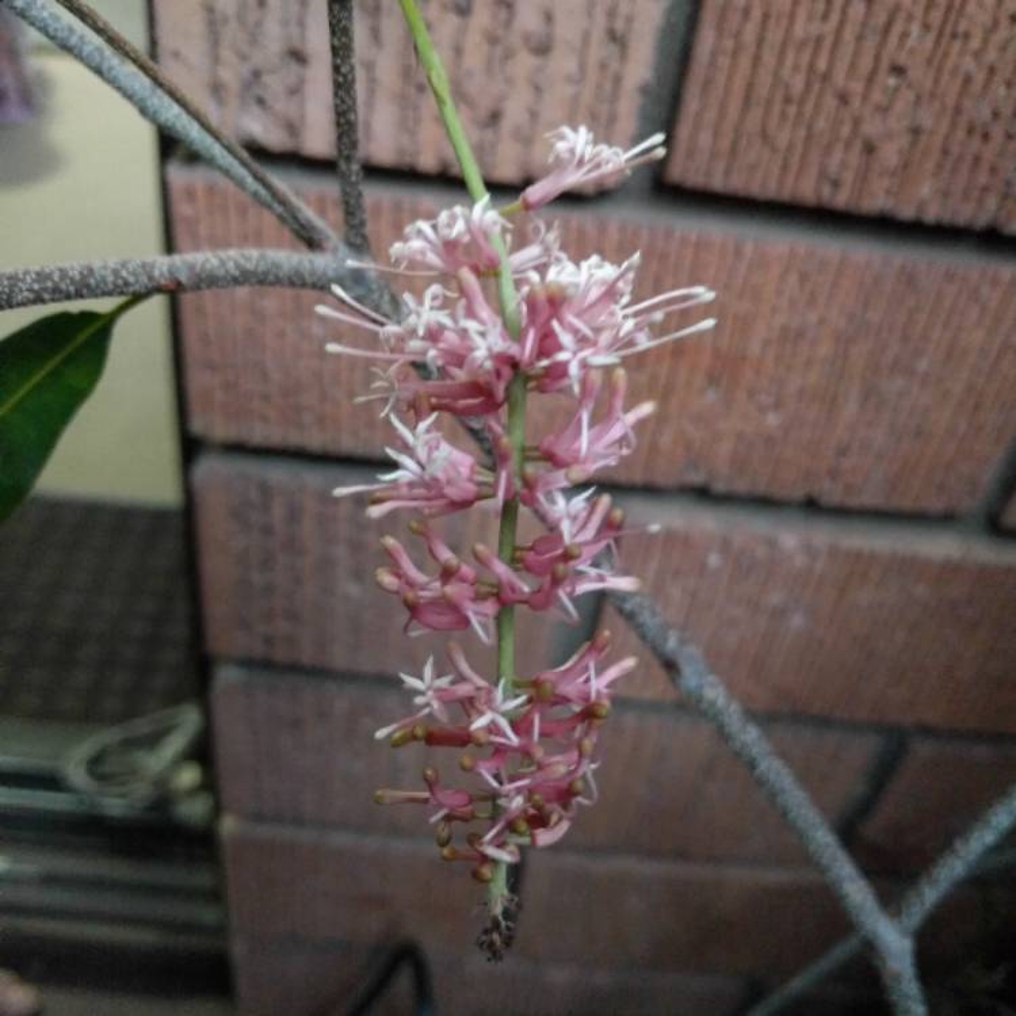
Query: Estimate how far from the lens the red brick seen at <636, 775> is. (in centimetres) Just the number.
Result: 55.4
